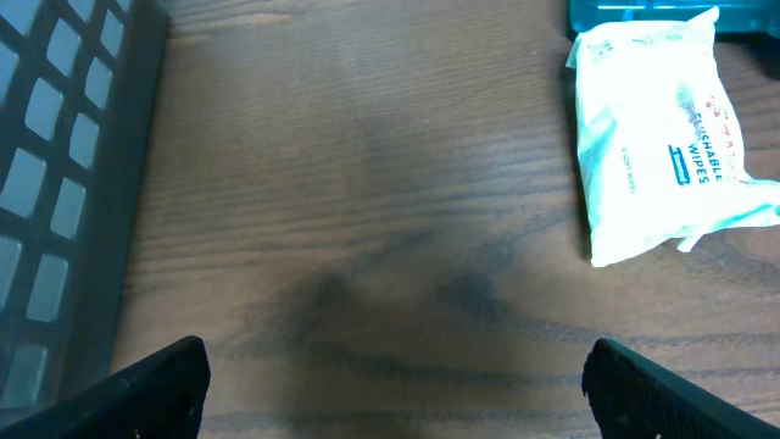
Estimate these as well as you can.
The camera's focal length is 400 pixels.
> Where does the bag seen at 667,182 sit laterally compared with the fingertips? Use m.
right 0.111m
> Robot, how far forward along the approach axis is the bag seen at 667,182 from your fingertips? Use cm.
approximately 7.7cm
